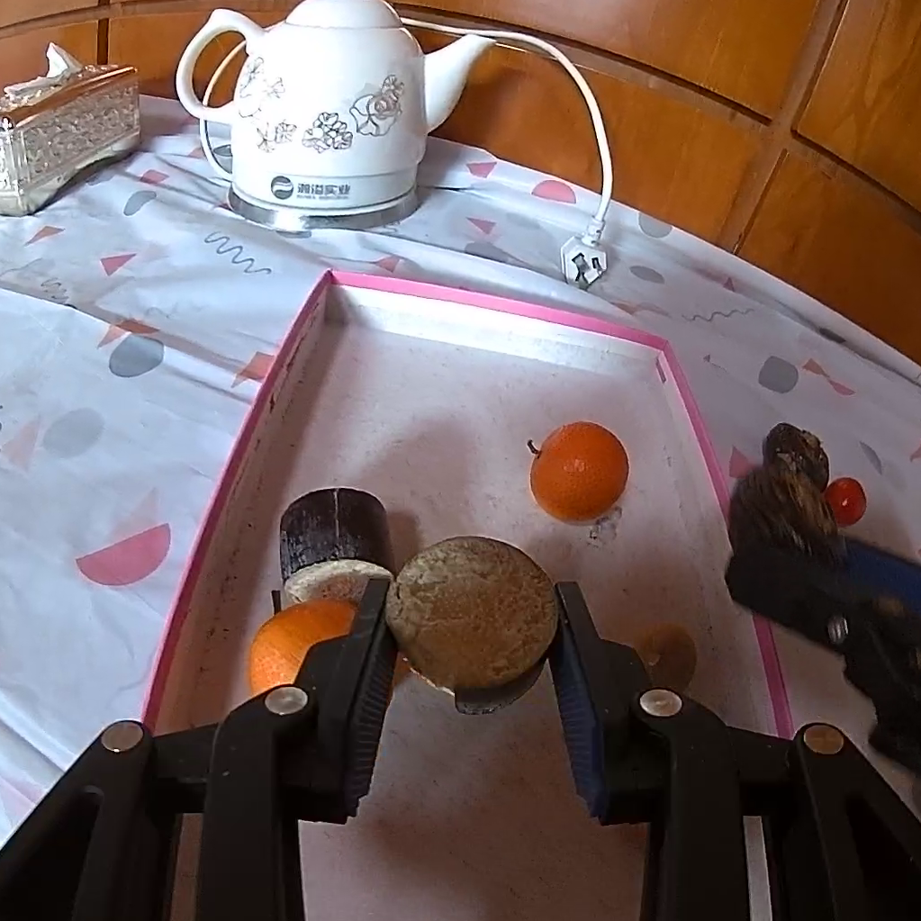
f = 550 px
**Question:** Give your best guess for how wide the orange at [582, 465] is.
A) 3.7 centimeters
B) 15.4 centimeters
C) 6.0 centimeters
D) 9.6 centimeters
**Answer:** A) 3.7 centimeters

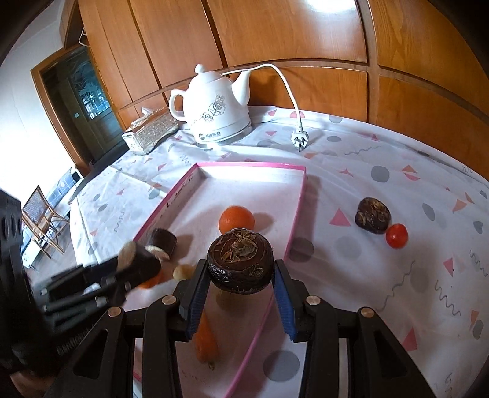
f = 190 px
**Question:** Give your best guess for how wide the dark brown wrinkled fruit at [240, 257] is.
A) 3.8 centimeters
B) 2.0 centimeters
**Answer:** A) 3.8 centimeters

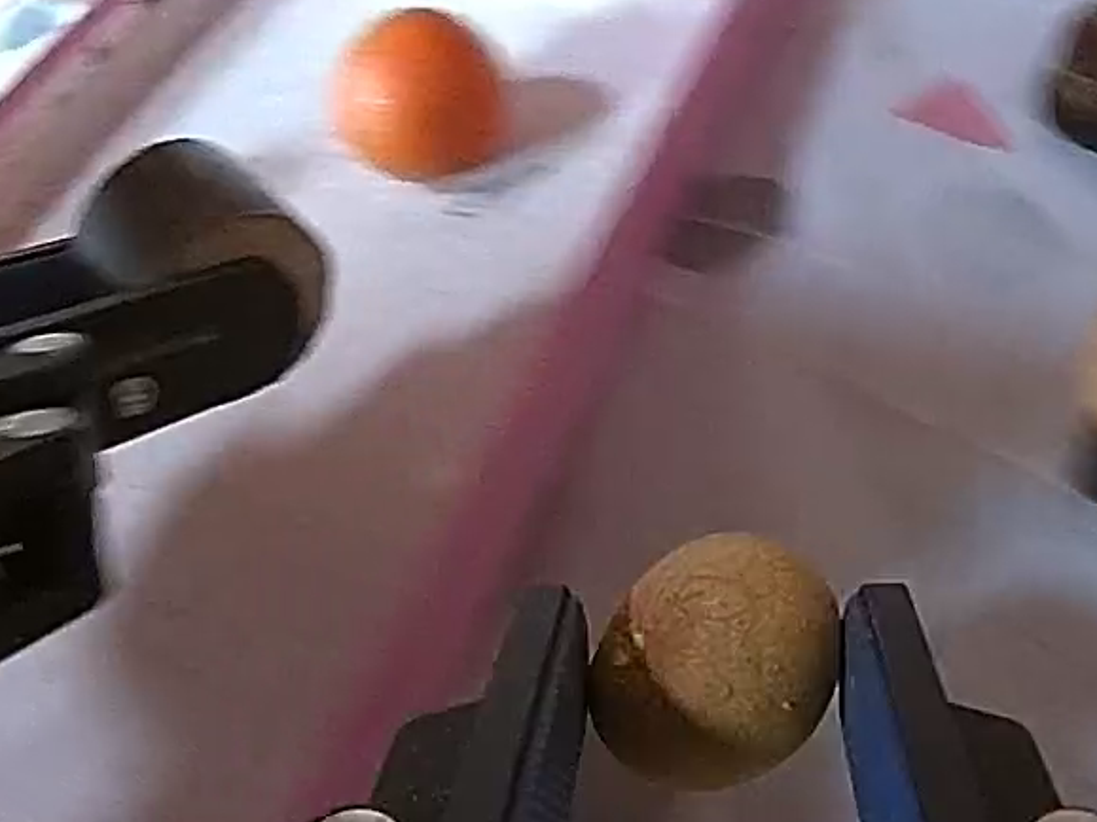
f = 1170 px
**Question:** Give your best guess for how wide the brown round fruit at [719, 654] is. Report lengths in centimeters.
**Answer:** 2.3 centimeters.

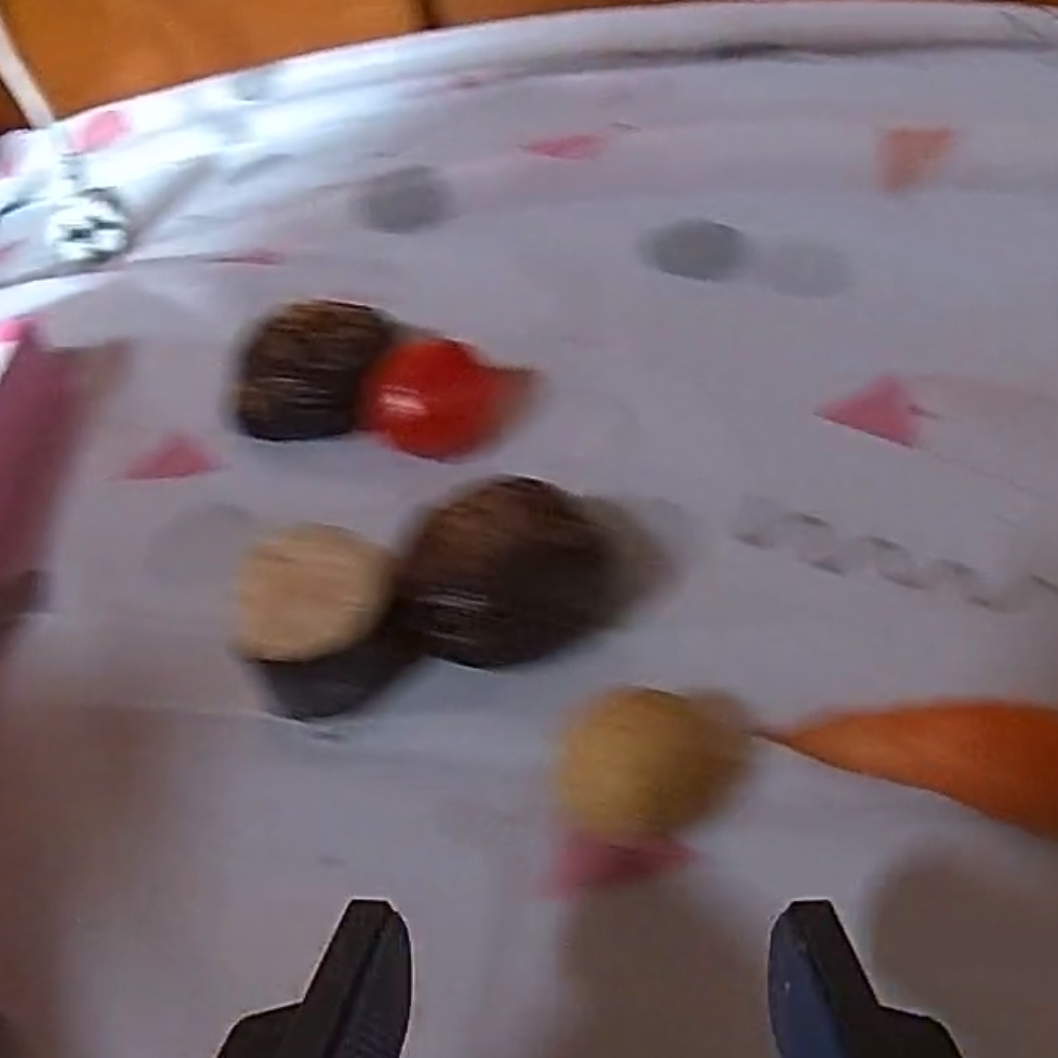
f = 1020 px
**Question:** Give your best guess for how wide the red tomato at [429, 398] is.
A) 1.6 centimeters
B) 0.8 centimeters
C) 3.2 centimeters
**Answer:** C) 3.2 centimeters

